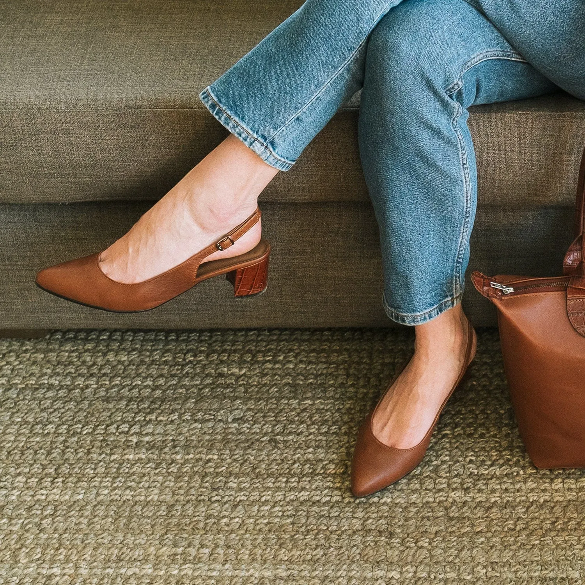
Q1. Tell me the distance between the frayed denim hem seen at 242,132 and the handbag zipper seen at 530,286.
A1. about 1.2 feet

Q2. Is it the frayed denim hem seen at 242,132 or the spot at pixel 240,39 that's farther from the camera?
A2. the spot at pixel 240,39

Q3. Say the depth of the handbag zipper.
A3. about 3.8 feet

Q4. Estimate the distance between the camera and the brown leather flat shoe seen at 164,284.
A4. about 4.1 feet

Q5. Tell me the distance from the viewpoint to the slingback ankle strap seen at 233,235.
A5. about 4.0 feet

Q6. depth from camera for the spot at pixel 500,135
A6. about 4.0 feet

